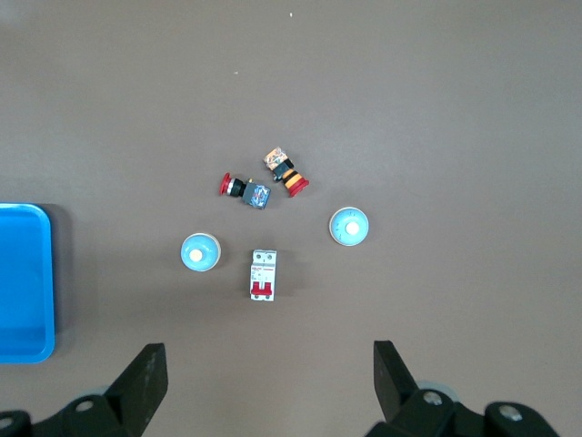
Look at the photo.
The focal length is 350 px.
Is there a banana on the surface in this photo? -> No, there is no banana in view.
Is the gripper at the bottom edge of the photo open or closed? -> The gripper is open, as its two black fingers are spread apart.
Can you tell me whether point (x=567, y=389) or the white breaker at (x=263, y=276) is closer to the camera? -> the white breaker at (x=263, y=276)
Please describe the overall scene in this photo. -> Several small objects rest on a plain grey surface, including two connector-like pieces with colourful markings, two round light-blue items with white centres, and a white circuit breaker with red switches. Part of a blue tray is visible at the left edge. The two black fingers of a gripper appear along the bottom.
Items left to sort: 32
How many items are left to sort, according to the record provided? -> 32 items
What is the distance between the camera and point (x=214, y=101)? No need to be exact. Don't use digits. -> fifty-seven centimetres
